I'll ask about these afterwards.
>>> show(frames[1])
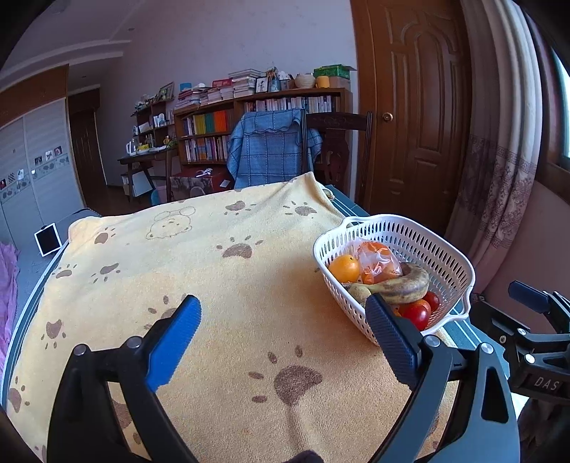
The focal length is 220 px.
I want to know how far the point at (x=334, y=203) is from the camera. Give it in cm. I'd estimate 49.7 cm.
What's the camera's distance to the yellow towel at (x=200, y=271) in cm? The yellow towel at (x=200, y=271) sits about 29.4 cm away.
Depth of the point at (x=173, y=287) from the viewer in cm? It's roughly 26.9 cm from the lens.
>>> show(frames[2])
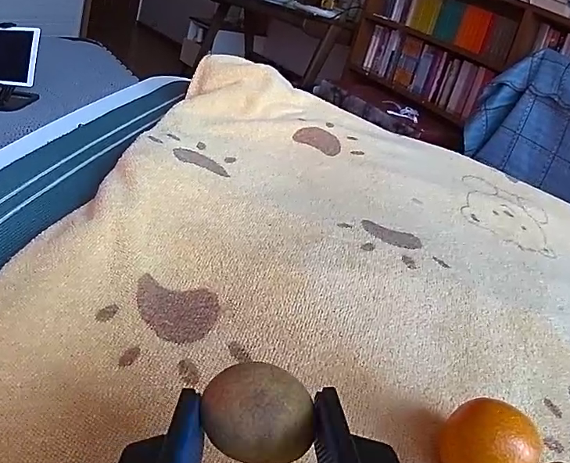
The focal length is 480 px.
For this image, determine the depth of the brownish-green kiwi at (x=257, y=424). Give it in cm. Approximately 10.4 cm.
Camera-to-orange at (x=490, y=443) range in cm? It's roughly 15.5 cm from the lens.
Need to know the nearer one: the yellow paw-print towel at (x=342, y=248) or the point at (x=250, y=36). Should be the yellow paw-print towel at (x=342, y=248).
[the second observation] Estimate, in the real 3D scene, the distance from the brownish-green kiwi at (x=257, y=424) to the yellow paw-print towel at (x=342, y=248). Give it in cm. Around 17.9 cm, point to point.
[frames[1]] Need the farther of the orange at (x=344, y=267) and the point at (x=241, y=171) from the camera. It would be the point at (x=241, y=171).
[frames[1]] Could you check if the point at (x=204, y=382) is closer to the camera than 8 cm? Nope.
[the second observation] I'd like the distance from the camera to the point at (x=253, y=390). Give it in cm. Roughly 10.8 cm from the viewpoint.
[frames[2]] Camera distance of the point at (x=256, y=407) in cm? About 10.5 cm.
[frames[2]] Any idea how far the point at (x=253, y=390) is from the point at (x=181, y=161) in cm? About 22.8 cm apart.
